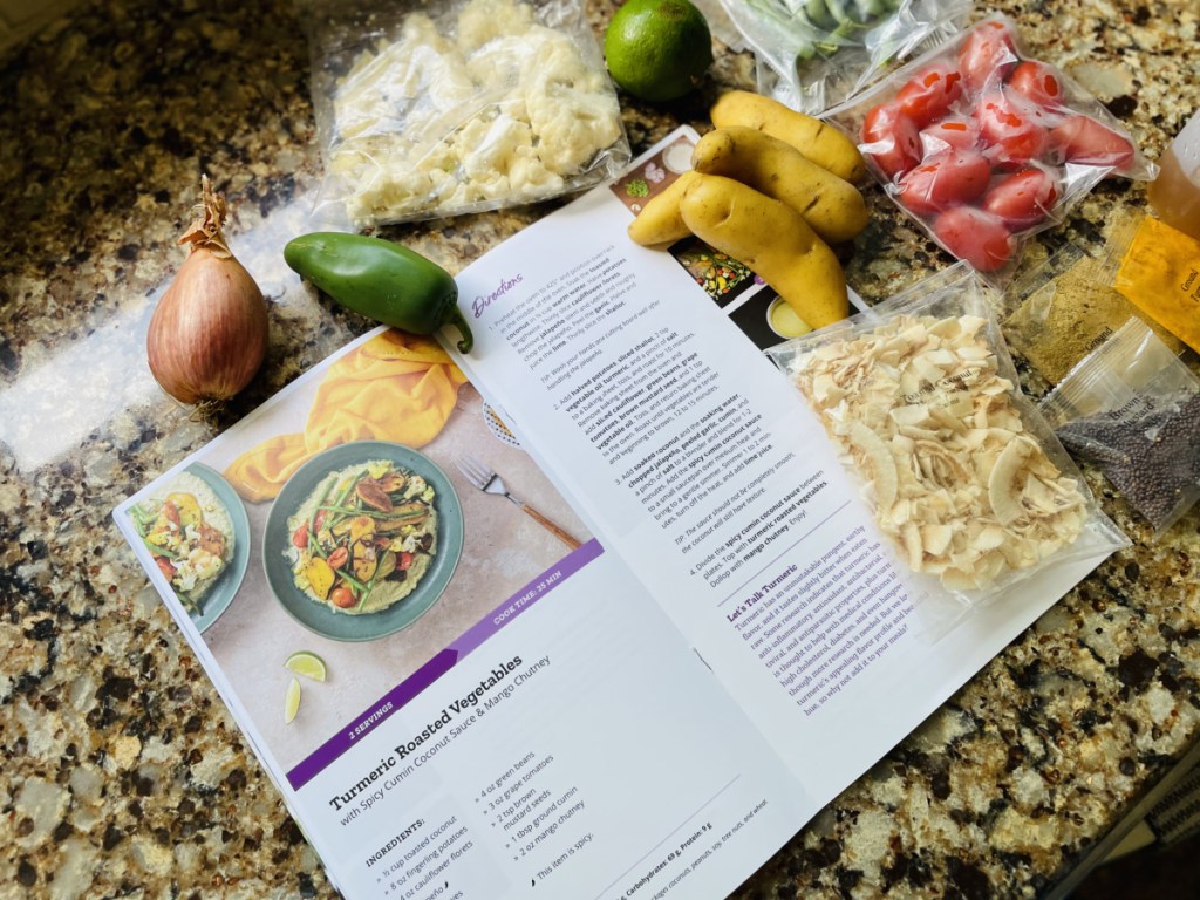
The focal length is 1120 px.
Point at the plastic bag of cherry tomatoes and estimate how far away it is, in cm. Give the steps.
Pixel: (987, 145)
Opposite edges: (831, 116), (1154, 174)
Span in pixels = √((1154 − 831)² + (174 − 116)²) = 328 px
Actual span ≈ 11.8 cm
Distance = focal length × actual span ÷ span in pixels = 1120 × 11.8 ÷ 328 = 40.3 cm
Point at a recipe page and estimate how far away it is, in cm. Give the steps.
Pixel: (716, 490)
Opposite edges: (510, 240), (913, 725)
Span in pixels = √((913 − 510)² + (725 − 240)²) = 631 px
Actual span ≈ 21.4 cm
Distance = focal length × actual span ÷ span in pixels = 1120 × 21.4 ÷ 631 = 38.0 cm
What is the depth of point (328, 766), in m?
0.35
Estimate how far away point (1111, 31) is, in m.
0.43
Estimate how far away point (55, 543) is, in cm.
38.2
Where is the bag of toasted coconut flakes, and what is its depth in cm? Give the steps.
Pixel: (948, 441)
Opposite edges: (858, 314), (1042, 570)
Span in pixels = √((1042 − 858)² + (570 − 314)²) = 315 px
Actual span ≈ 10.2 cm
Distance = focal length × actual span ÷ span in pixels = 1120 × 10.2 ÷ 315 = 36.3 cm
